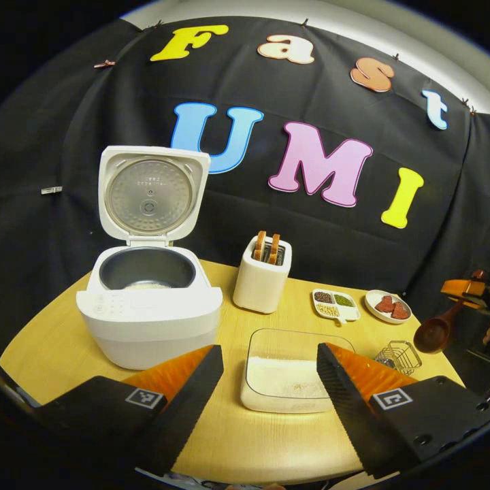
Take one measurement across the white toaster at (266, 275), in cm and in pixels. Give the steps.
Real span ≈ 11.9 cm
Opposite edges: (239, 268), (286, 280)
Span in pixels = √((286 - 239)² + (280 - 268)²) = 49 px
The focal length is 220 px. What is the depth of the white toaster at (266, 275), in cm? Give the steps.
Depth = focal length × real span / span in pixels = 220 × 11.9 / 49 = 53.4 cm
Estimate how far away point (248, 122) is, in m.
0.646
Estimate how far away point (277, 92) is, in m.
0.599
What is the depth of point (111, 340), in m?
0.218
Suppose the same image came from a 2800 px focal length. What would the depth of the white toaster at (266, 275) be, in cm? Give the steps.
Depth = focal length × real span / span in pixels = 2800 × 11.9 / 49 = 680.0 cm
